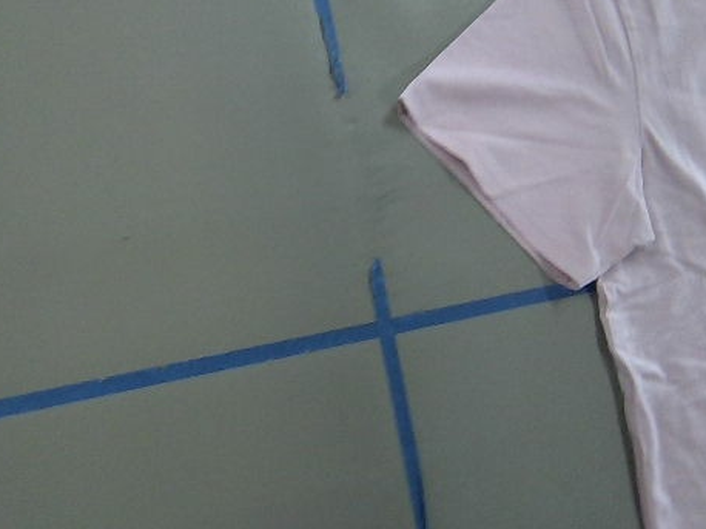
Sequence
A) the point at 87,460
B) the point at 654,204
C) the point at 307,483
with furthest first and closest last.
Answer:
the point at 654,204
the point at 307,483
the point at 87,460

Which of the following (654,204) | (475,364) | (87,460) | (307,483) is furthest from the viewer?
(654,204)

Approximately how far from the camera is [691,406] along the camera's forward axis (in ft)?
1.524

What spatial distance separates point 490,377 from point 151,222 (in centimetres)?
22.0

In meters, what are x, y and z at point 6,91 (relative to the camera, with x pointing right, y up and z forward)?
(-0.196, 0.098, 0.391)

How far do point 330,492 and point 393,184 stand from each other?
184mm

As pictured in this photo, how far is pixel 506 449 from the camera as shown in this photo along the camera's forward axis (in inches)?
17.15

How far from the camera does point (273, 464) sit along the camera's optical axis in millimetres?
401

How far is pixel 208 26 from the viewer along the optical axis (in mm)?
425

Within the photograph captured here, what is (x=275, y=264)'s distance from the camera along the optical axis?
416mm

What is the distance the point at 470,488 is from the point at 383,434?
6.1 cm

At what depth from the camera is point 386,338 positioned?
1.398 feet

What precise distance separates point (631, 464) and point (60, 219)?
367 mm

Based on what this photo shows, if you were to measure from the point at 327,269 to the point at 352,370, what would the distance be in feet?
0.199

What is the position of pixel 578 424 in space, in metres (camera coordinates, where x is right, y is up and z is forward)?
(0.136, -0.097, 0.448)

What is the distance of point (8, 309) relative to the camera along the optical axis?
377mm

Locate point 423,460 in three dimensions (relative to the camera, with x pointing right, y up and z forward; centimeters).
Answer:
(4.0, -11.3, 42.2)

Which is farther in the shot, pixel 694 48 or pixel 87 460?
pixel 694 48

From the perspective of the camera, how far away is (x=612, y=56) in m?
0.489

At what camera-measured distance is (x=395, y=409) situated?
422 mm

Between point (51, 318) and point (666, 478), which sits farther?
point (666, 478)

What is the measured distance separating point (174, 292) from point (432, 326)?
15.3 cm

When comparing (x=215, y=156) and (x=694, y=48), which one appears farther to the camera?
(x=694, y=48)
